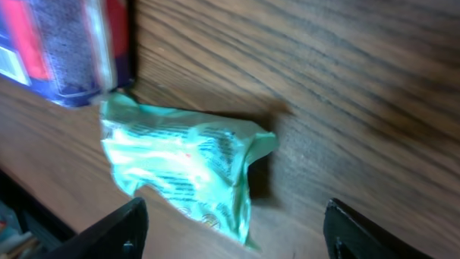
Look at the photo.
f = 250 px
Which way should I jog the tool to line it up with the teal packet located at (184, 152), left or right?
left
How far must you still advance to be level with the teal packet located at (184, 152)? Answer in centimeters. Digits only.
4
